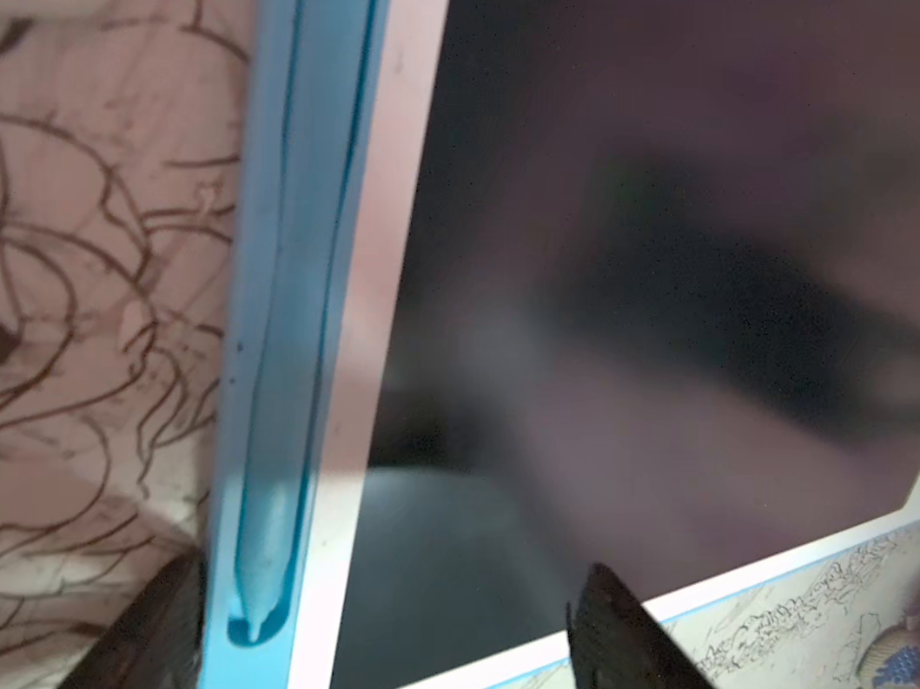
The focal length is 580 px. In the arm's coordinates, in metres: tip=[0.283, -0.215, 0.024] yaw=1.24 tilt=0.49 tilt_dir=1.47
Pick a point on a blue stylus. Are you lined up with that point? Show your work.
Blue stylus: pixel (267, 495)
Spot straight below the gripper: (369, 552)
Error right in the picture ~ -0.017 m
Error up in the picture ~ 0.018 m
Picture right, in the arm's axes = (cos(yaw), sin(yaw)) = (cos(1.24), sin(1.24)) = (0.325, 0.946)
Picture up, in the arm's axes = (-sin(yaw), cos(yaw)) = (-0.946, 0.325)
Move = error right * picture right + error up * picture up = -0.017 * (0.325, 0.946) + 0.018 * (-0.946, 0.325) = (-0.023, -0.010) m
Target = tip + move = (0.283, -0.215) + (-0.023, -0.010) = (0.260, -0.225) m
Distance to move = sqrt((-0.023)**2 + (-0.010)**2) = 0.025 m
Lined up (within 0.02 m)? 0.025 >= 0.02, so no
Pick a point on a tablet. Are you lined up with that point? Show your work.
Tablet: pixel (707, 35)
Spot straight below the gripper: (369, 552)
Error right in the picture ~ 0.059 m
Error up in the picture ~ 0.080 m
Picture right, in the arm's axes = (cos(yaw), sin(yaw)) = (cos(1.24), sin(1.24)) = (0.325, 0.946)
Picture up, in the arm's axes = (-sin(yaw), cos(yaw)) = (-0.946, 0.325)
Move = error right * picture right + error up * picture up = 0.059 * (0.325, 0.946) + 0.080 * (-0.946, 0.325) = (-0.057, 0.082) m
Target = tip + move = (0.283, -0.215) + (-0.057, 0.082) = (0.226, -0.133) m
Distance to move = sqrt((-0.057)**2 + 0.082**2) = 0.100 m
Lined up (within 0.02 m)? 0.100 >= 0.02, so no
